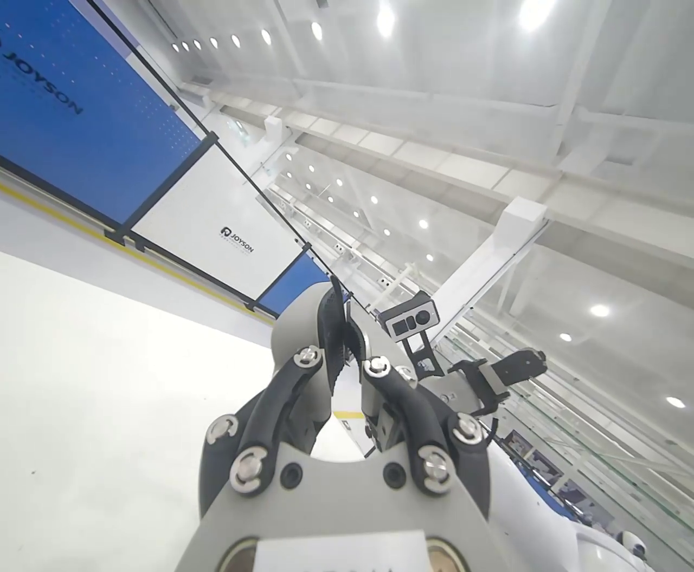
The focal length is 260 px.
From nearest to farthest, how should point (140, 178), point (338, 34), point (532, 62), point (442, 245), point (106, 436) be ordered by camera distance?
point (106, 436)
point (140, 178)
point (532, 62)
point (338, 34)
point (442, 245)

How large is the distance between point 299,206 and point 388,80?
9.823 ft

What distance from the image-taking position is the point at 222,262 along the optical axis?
2.313 m

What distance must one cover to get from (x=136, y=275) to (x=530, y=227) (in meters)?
3.381

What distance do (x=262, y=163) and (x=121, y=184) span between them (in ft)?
13.224

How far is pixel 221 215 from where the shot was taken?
206.2 centimetres

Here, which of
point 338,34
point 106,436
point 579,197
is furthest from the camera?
point 338,34

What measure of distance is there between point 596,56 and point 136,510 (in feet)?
10.566

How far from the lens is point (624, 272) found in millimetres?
2395

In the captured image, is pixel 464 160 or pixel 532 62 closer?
pixel 532 62

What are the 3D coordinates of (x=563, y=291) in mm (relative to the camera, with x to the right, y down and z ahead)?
(2709, -143, 2989)

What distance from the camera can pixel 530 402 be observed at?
3979mm

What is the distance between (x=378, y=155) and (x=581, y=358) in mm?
4179

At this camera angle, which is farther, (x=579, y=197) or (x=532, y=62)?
(x=579, y=197)

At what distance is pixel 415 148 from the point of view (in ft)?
11.046

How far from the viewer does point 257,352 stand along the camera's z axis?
65.9 cm

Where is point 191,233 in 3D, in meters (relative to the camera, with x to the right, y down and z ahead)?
(-1.264, -0.576, 2.033)

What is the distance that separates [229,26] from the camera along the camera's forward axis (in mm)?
3902

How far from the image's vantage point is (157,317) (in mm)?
453

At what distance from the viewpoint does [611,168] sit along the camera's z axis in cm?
209.0

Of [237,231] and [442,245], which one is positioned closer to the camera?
[237,231]

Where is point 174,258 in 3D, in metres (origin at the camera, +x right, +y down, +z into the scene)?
(-1.441, -0.382, 2.085)

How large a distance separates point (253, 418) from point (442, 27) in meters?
3.544
